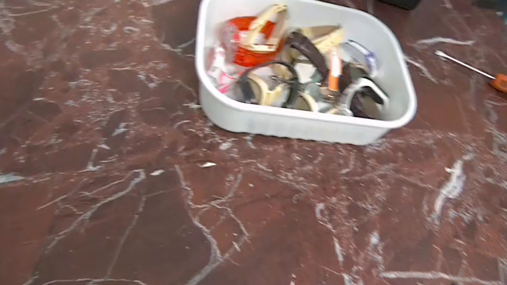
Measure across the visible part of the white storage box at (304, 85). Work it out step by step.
Actual span ≈ 16.8 cm
Edges: (299, 138), (313, 0)
Span in pixels = √((313 - 299)² + (138 - 0)²) = 139 px
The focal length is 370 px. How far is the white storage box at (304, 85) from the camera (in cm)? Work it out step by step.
Distance = focal length × actual span / span in pixels = 370 × 16.8 / 139 = 44.7 cm
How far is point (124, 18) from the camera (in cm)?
43.9
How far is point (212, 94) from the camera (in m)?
0.356
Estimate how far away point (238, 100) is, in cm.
38.9
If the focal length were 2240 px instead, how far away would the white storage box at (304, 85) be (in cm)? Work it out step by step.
Distance = focal length × actual span / span in pixels = 2240 × 16.8 / 139 = 270.7 cm
